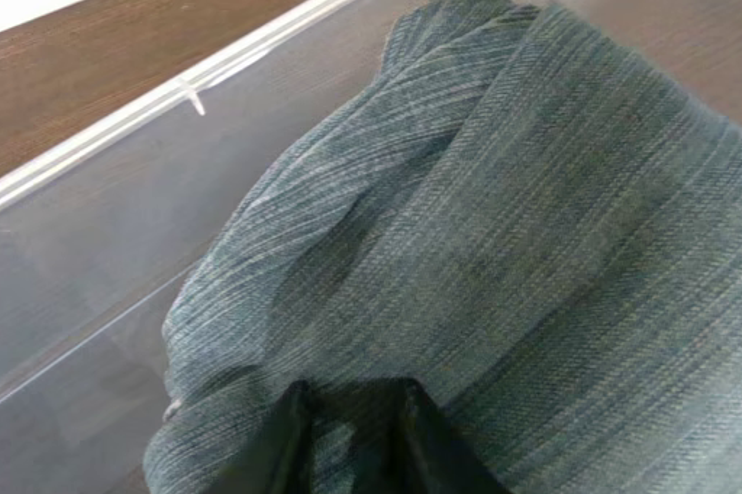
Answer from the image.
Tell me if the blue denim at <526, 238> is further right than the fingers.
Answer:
Yes
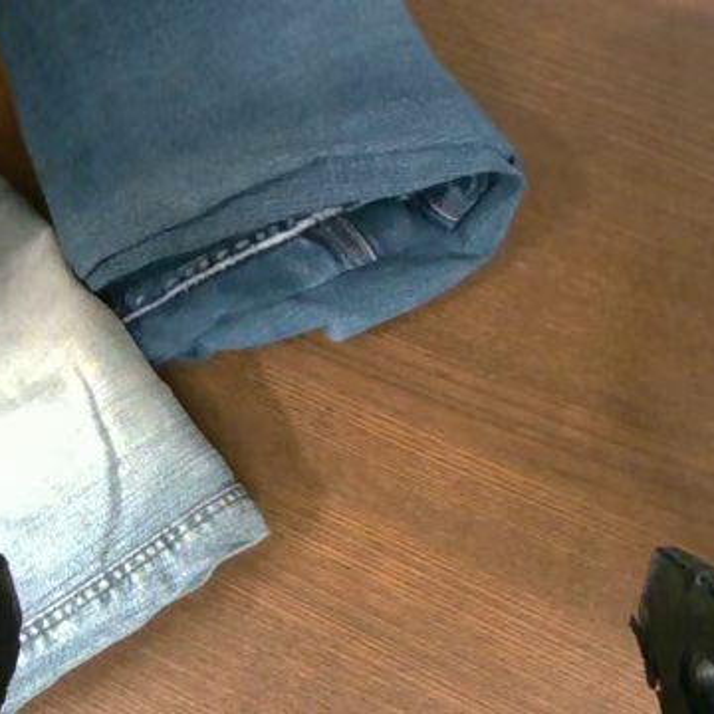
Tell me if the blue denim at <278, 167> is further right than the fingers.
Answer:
No
